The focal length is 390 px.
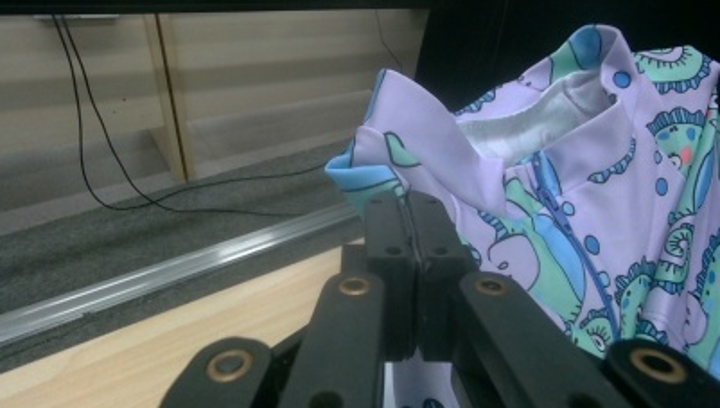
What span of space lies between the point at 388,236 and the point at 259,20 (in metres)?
1.331

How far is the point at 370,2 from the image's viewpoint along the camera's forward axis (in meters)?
0.955

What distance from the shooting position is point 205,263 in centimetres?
116.9

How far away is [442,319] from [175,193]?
4.784 ft

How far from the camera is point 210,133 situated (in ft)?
5.489

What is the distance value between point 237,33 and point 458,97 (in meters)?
0.759

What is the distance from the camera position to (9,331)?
36.95 inches

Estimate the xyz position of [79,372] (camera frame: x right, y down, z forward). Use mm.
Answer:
(-203, 123, 284)

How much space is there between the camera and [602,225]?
0.164 metres

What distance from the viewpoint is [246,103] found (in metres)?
1.389

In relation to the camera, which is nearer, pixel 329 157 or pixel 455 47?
pixel 455 47

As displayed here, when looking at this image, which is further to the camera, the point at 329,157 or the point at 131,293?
the point at 329,157

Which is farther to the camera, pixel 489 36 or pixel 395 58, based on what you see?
pixel 395 58

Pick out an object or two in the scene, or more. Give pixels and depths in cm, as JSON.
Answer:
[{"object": "garment", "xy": [566, 191], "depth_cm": 16.6}]

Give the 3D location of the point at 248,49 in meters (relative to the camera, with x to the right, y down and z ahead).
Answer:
(-0.365, -0.506, 1.270)

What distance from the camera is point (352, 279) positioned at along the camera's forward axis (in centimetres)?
7.4

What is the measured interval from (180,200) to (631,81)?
1.392 metres

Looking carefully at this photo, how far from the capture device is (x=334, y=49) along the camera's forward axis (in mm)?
1461
